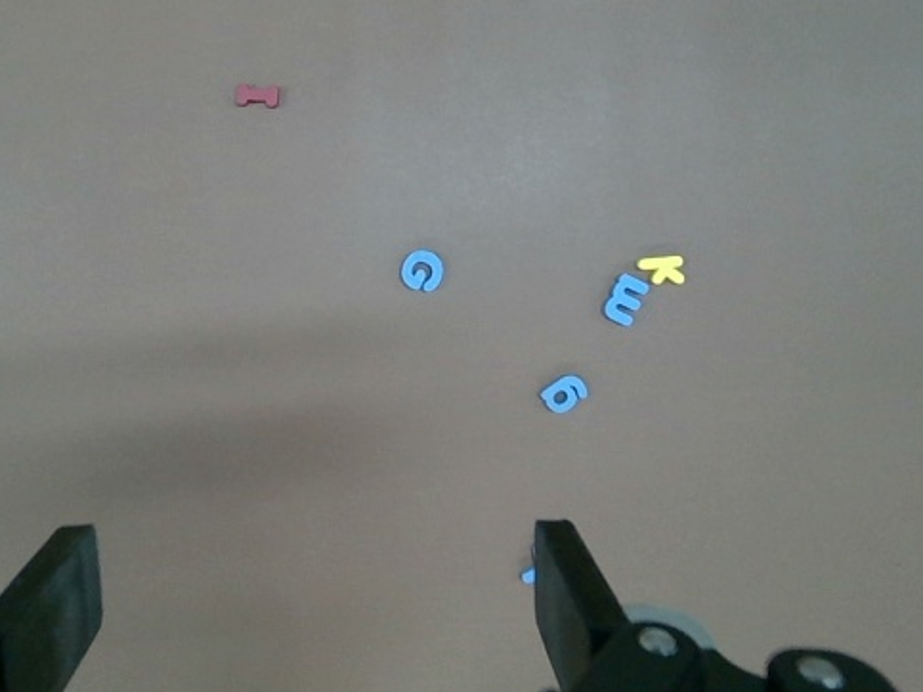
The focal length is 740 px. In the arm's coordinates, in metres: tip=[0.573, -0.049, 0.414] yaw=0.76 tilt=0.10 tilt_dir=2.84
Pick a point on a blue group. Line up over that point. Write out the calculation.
Blue group: at (421, 270)
Spot straight below the gripper: (375, 323)
Offset right in the image ≈ 0.036 m
Offset up in the image ≈ 0.042 m
Image right, in the arm's axes = (cos(yaw), sin(yaw)) = (cos(0.76), sin(0.76)) = (0.725, 0.689)
Image up, in the arm's axes = (-sin(yaw), cos(yaw)) = (-0.689, 0.725)
Move = offset right × image right + offset up × image up = 0.036 × (0.725, 0.689) + 0.042 × (-0.689, 0.725) = (-0.003, 0.055) m
Goal = tip + move = (0.573, -0.049) + (-0.003, 0.055) = (0.570, 0.006) m
Length of the move = √((-0.003)² + 0.055²) = 0.055 m
Already lined up (within 0.02 m)? 0.055 ≥ 0.02, so no
